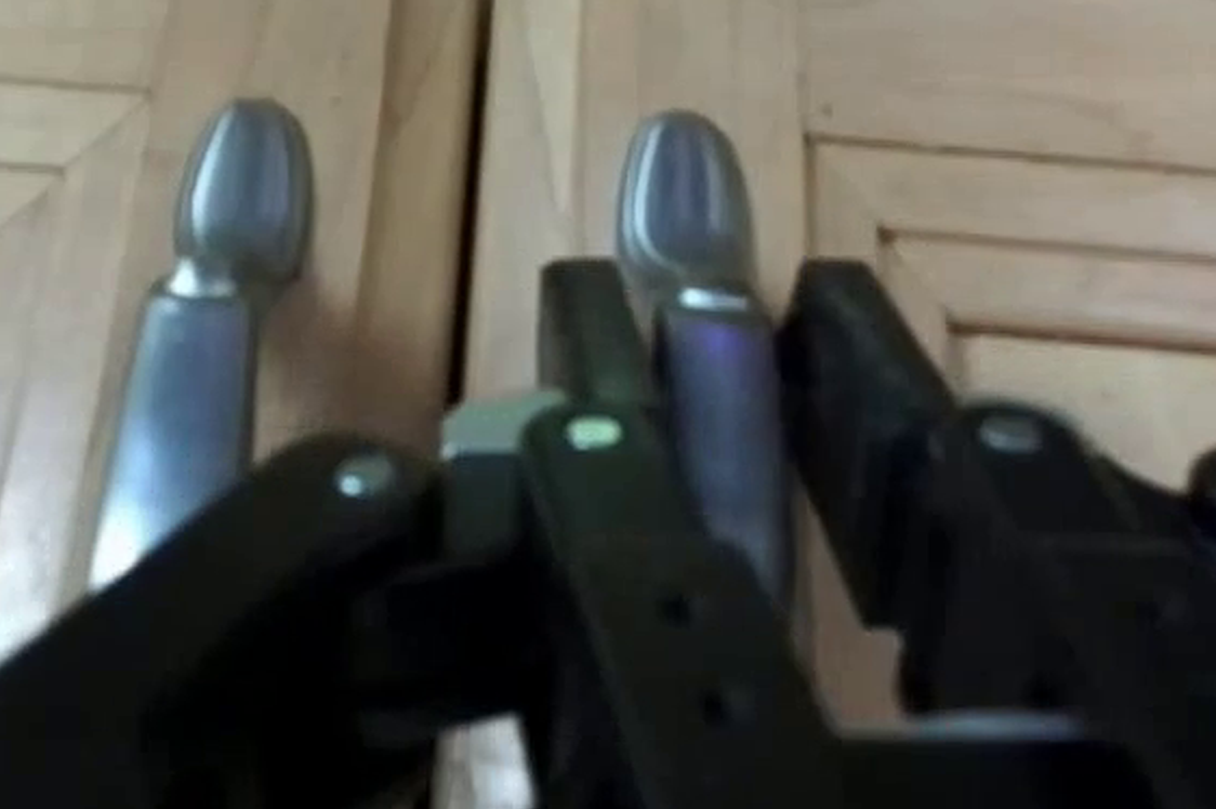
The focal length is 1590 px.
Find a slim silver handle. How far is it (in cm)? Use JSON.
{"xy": [180, 451], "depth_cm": 14.9}
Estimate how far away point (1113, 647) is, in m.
0.09
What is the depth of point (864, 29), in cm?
20.1
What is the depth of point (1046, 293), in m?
0.19
